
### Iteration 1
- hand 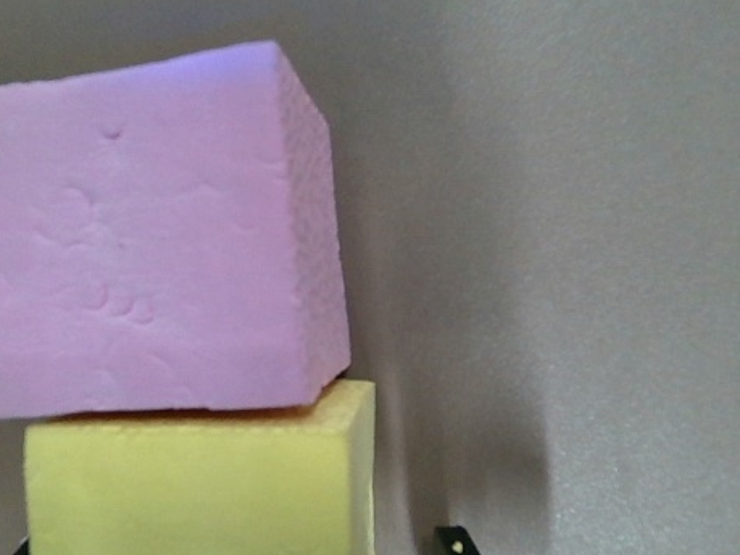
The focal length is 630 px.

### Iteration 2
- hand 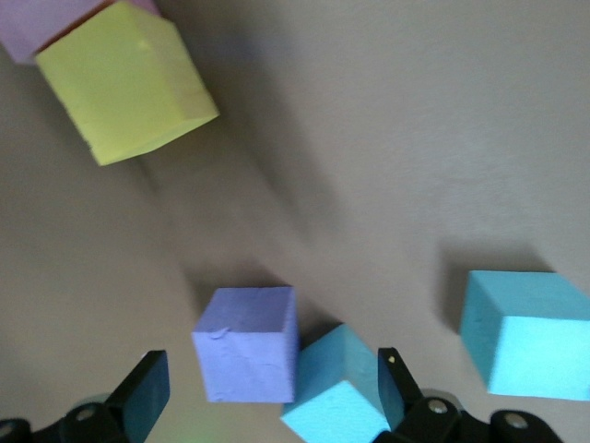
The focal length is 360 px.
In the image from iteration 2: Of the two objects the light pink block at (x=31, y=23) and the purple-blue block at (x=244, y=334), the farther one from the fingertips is the light pink block.
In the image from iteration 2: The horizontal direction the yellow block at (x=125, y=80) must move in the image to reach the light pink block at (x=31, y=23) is left.
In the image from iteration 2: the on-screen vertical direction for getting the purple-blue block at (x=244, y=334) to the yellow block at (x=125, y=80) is up
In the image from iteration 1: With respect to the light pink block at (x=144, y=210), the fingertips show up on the right side of the frame.
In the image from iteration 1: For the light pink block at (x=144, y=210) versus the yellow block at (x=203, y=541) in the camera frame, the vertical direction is up.
